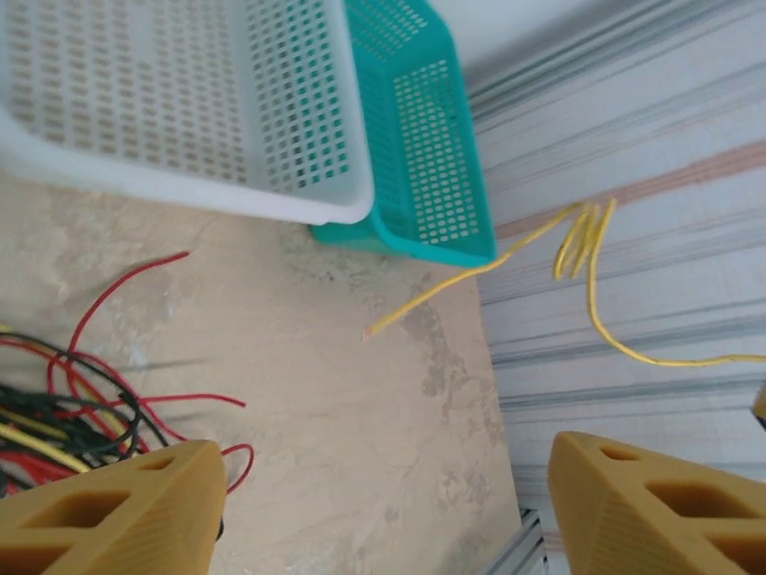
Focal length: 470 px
tool-frame move to the white basket located at 181,108: left: 163 millimeters, up: 35 millimeters, forward: 329 millimeters
